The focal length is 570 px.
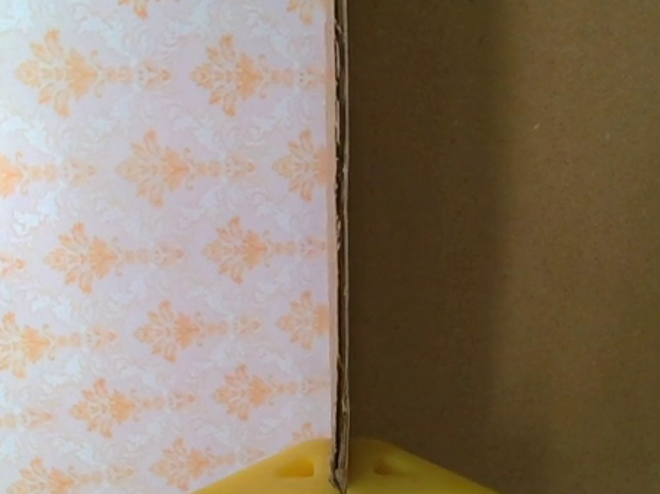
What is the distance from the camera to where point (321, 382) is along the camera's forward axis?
21.76 inches

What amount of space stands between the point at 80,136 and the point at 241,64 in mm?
135

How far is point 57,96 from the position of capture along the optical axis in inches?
16.90

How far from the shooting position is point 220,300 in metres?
0.506

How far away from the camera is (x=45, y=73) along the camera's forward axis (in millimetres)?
423

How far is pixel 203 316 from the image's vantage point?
1.662ft

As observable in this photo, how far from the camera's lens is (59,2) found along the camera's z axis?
1.350 feet

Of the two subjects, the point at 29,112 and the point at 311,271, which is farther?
the point at 311,271

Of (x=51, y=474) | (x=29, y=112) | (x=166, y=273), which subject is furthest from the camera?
(x=51, y=474)

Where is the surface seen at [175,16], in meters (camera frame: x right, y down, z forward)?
(-0.115, -0.172, 0.430)

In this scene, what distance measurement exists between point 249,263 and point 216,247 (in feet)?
0.106

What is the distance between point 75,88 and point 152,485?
36.9cm

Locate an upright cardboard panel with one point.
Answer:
(576,197)

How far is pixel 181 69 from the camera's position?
1.451ft

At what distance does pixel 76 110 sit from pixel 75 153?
0.109ft

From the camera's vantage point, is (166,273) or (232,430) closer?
(166,273)

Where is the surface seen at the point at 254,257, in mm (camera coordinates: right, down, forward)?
(-66, 9, 500)

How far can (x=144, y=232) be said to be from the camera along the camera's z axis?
1.553ft
